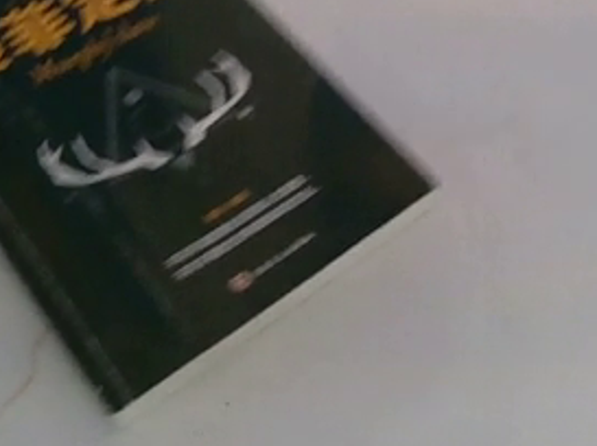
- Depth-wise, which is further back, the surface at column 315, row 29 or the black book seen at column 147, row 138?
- The surface at column 315, row 29
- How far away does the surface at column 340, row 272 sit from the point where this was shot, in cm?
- Around 33 cm
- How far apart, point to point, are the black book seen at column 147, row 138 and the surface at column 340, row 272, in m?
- Around 0.09 m
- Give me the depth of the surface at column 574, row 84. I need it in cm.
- Around 38 cm
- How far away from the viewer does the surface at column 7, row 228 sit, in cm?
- Around 32 cm
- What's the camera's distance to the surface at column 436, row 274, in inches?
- Around 13 in
